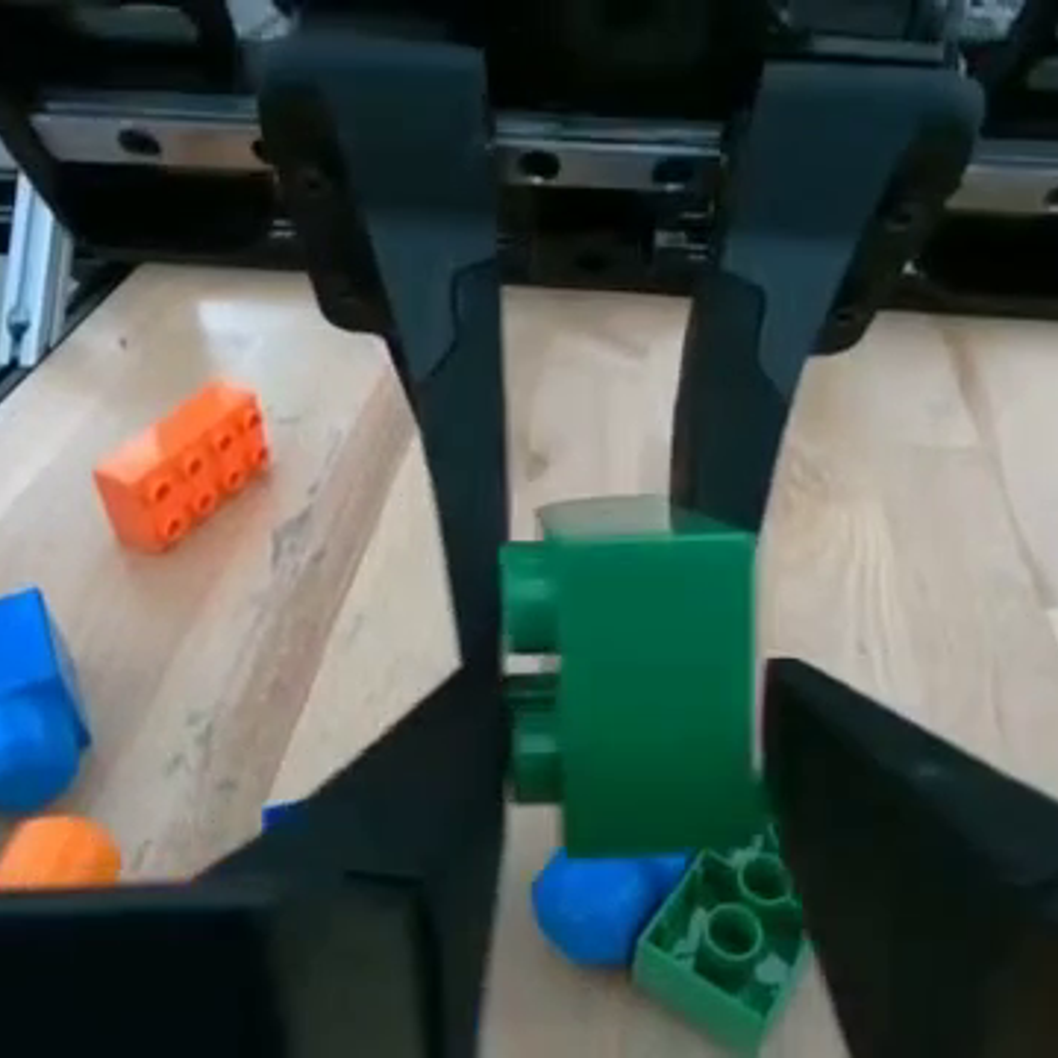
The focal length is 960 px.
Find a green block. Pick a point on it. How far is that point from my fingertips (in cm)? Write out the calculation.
Where the fingertips would meet: pixel (642, 696), depth ≈ 10.9 cm
Green block: pixel (633, 583), depth ≈ 8.9 cm
Ahead = object depth - fingertip depth = 8.9 - 10.9 = -2.0 cm
Right of the fingertips ≈ -0.3 cm
Down from the fingertips ≈ -1.4 cm
Total distance = √(ahead² + right² + down²) = √((-2.0)² + (-0.3)² + (-1.4)²) = 2.5 cm
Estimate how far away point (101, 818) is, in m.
0.252
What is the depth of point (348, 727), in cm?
27.7
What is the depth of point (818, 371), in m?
0.428
